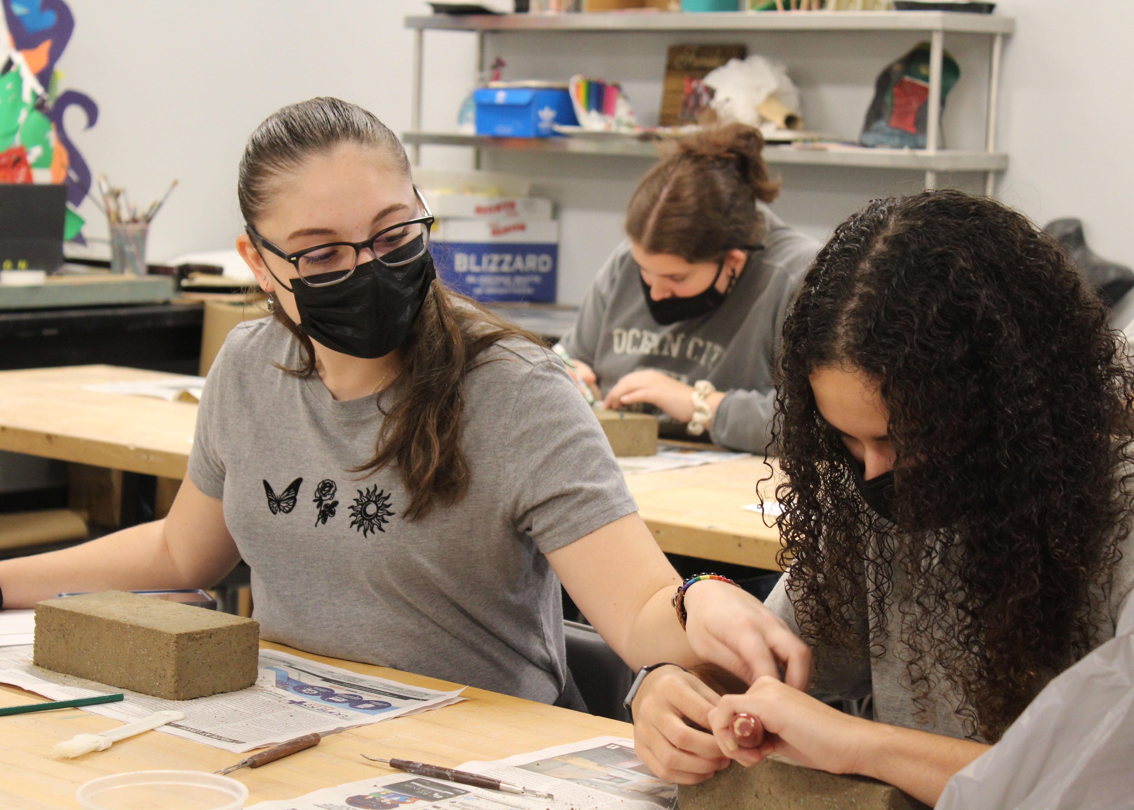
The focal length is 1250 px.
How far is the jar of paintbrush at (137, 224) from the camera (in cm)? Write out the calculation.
Edge pixels: (175, 180), (112, 272)
True size across the line of sight: about 34.7 cm
Size in pixels = sqrt((175 - 112)^2 + (272 - 180)^2) = 112 px
Distance = focal length * true size / size in pixels = 1250 * 34.7 / 112 = 387.3 cm
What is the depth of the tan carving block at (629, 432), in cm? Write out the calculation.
Edge pixels: (599, 422), (658, 422)
True size across the line of sight: about 11.7 cm
Size in pixels = 658 - 599 = 59 px
Distance = focal length * true size / size in pixels = 1250 * 11.7 / 59 = 247.9 cm
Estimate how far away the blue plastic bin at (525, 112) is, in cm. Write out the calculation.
Edge pixels: (475, 112), (574, 113)
True size across the line of sight: about 33.0 cm
Size in pixels = sqrt((574 - 475)^2 + (113 - 112)^2) = 99 px
Distance = focal length * true size / size in pixels = 1250 * 33.0 / 99 = 416.7 cm
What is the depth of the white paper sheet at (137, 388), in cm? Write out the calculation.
Edge pixels: (84, 386), (201, 392)
True size across the line of sight: about 27.3 cm
Size in pixels = sqrt((201 - 84)^2 + (392 - 386)^2) = 117 px
Distance = focal length * true size / size in pixels = 1250 * 27.3 / 117 = 291.7 cm
